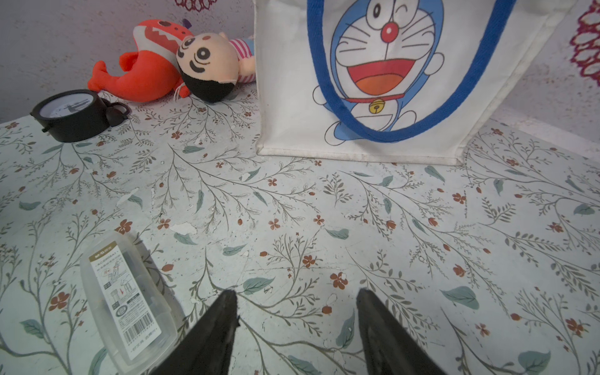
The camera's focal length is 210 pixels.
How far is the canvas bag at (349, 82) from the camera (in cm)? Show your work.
Real size ≈ 31.0 cm
Opposite edges: (257, 82), (516, 82)
Apparent size = 516 − 257 = 259 px
Distance from the camera = focal length × real size / apparent size = 210 × 31.0 / 259 = 25.1 cm
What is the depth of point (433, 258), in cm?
23.2
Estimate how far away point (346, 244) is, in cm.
24.1
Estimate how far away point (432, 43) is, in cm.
22.9
